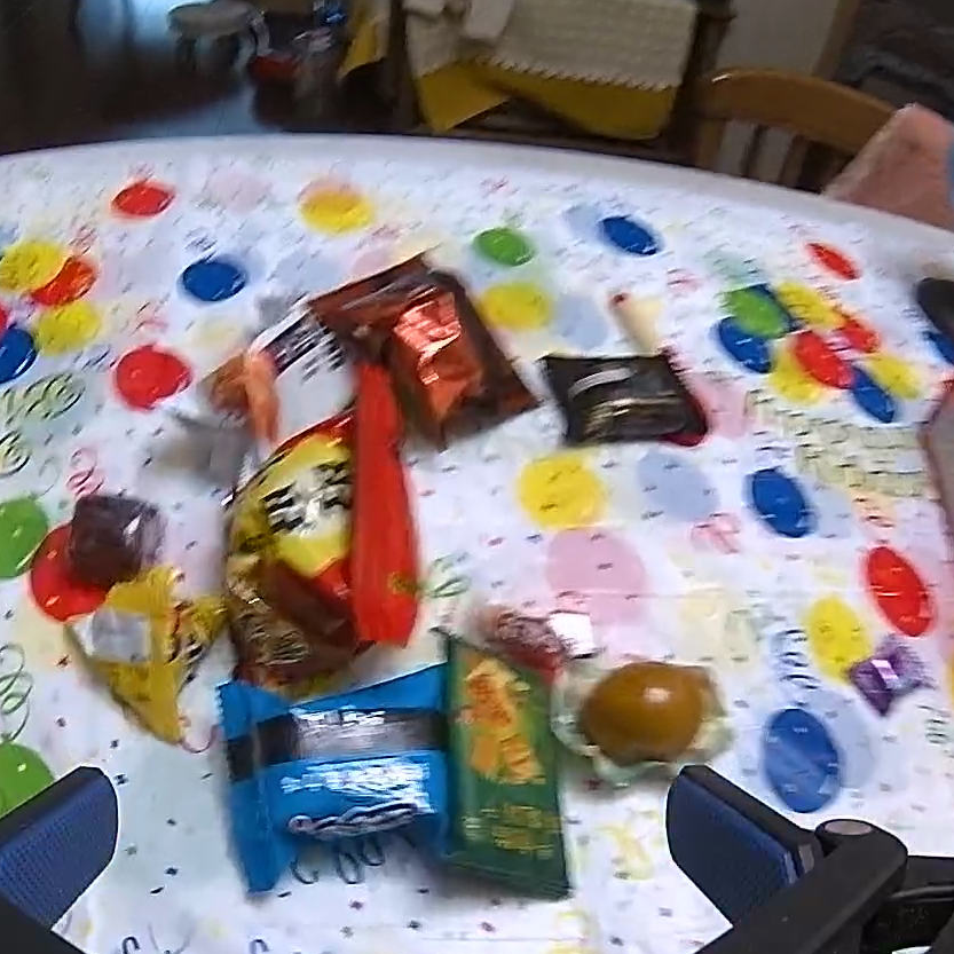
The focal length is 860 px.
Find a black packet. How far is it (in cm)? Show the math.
Location: (621, 397)
Endpoints: (623, 356), (626, 443)
Size in pixels = sqrt((626 - 623)^2 + (443 - 356)^2) = 87 px
Physical size ≈ 4.3 cm
Distance = focal length * physical size / size in pixels = 860 * 4.3 / 87 = 42.5 cm
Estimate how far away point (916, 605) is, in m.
0.366
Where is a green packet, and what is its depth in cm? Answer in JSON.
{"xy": [506, 770], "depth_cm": 27.1}
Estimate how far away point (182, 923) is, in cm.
25.3
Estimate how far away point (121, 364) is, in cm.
40.5
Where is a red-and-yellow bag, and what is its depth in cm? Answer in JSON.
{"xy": [312, 552], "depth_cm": 27.1}
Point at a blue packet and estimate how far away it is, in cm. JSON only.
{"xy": [340, 781], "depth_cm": 25.3}
